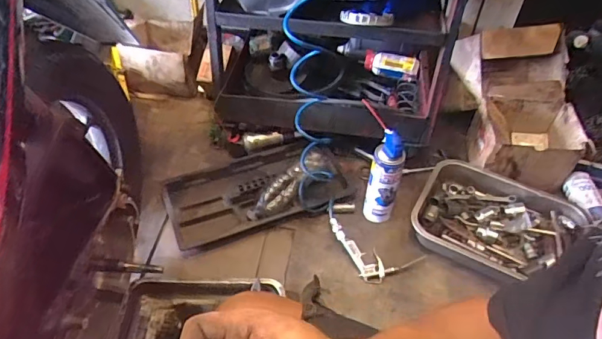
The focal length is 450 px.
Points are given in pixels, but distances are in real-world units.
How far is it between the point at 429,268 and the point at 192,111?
2.830 ft

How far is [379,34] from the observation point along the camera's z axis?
974 millimetres

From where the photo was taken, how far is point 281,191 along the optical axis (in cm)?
107.3

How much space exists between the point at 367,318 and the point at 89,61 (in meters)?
0.699

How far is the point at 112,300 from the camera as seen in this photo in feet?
2.320

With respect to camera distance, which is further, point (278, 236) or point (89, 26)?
point (278, 236)

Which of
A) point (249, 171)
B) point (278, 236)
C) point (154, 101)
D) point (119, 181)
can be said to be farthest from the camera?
point (154, 101)

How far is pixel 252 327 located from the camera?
0.300 metres

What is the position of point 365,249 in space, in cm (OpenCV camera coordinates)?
(14.7, 18.1, 102.0)

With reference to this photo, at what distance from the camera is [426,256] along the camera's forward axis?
1.021 meters

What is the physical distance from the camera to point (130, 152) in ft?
2.951

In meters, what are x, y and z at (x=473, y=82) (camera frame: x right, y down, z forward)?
(0.480, -0.241, 1.254)

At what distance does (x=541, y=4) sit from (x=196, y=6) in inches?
41.63

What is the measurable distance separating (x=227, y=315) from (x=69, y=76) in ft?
1.764

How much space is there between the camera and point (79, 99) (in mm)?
726

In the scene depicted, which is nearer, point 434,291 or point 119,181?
point 119,181

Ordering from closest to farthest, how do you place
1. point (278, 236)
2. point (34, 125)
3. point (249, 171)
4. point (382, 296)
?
point (34, 125) → point (382, 296) → point (278, 236) → point (249, 171)

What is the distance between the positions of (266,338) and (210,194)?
856 mm

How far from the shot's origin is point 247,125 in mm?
1212

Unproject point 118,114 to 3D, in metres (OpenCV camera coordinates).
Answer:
(-0.337, -0.101, 0.831)

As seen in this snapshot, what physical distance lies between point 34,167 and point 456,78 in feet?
3.668

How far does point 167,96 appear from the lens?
1.457 metres

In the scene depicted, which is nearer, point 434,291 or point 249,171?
point 434,291
